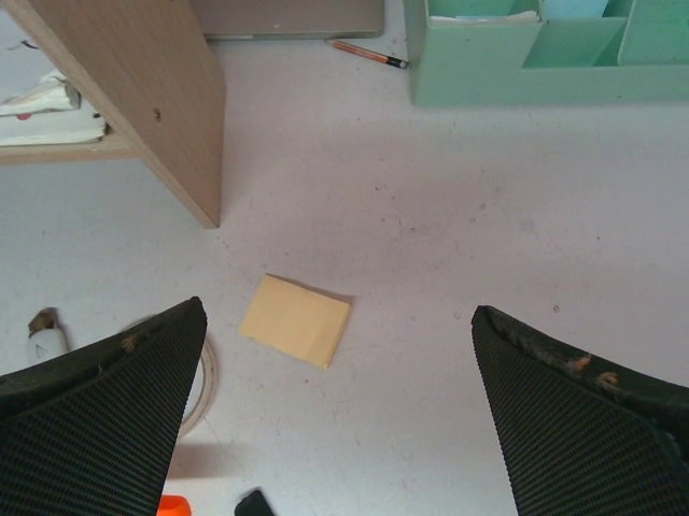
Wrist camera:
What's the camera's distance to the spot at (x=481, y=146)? 37.5 cm.
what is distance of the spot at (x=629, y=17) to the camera 33.0 cm.
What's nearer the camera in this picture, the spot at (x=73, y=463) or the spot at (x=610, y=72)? The spot at (x=73, y=463).
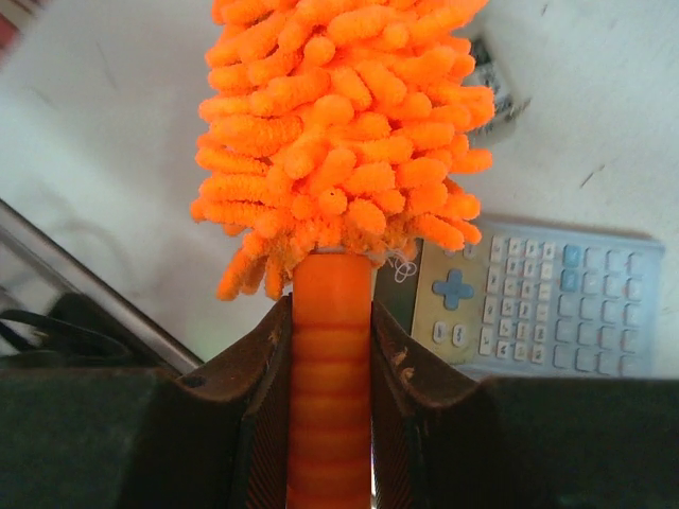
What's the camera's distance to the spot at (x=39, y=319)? 24.5 cm.
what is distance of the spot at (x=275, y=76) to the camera 11.4 cm.
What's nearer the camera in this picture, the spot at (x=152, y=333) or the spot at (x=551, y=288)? The spot at (x=551, y=288).
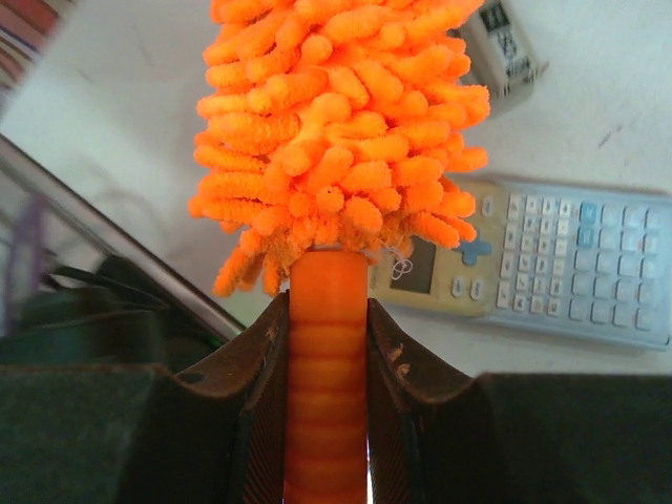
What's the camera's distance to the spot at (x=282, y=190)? 11.1 cm.
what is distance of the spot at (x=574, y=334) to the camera 21.7 cm.
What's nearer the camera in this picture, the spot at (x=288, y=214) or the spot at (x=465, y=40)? The spot at (x=288, y=214).
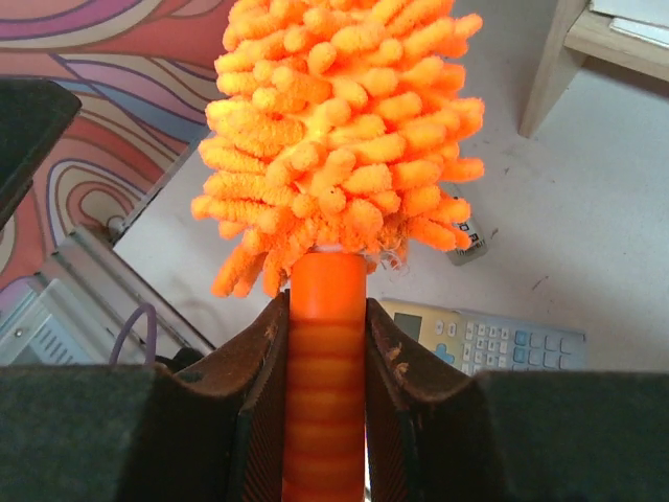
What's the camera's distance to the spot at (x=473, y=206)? 37.7 cm.
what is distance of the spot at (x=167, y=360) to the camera 38.5 cm.
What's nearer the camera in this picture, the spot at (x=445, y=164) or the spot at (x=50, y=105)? The spot at (x=445, y=164).
